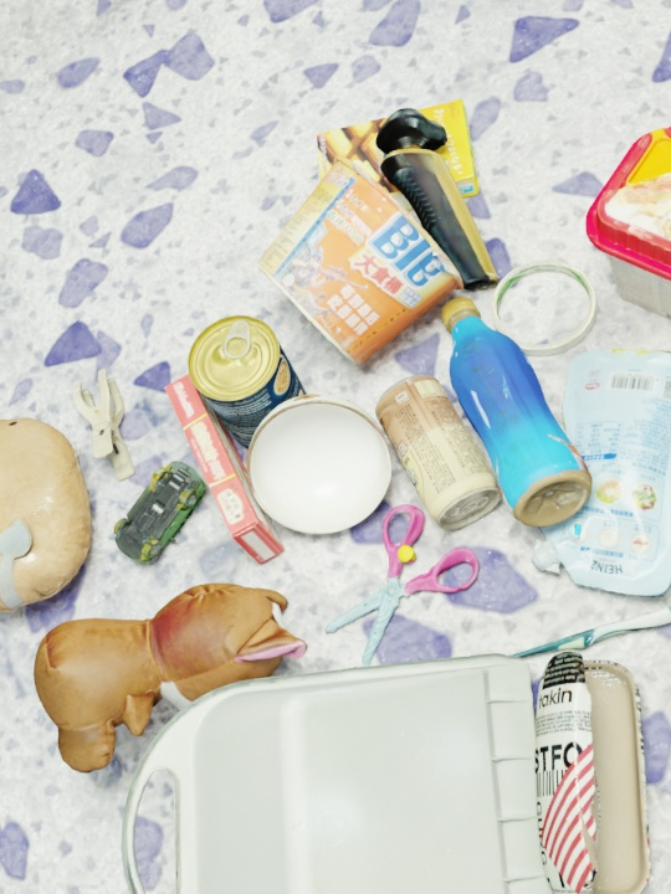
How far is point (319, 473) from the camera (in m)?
0.88
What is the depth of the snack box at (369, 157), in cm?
103.3
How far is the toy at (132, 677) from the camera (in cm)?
85.7
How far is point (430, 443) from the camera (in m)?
0.87
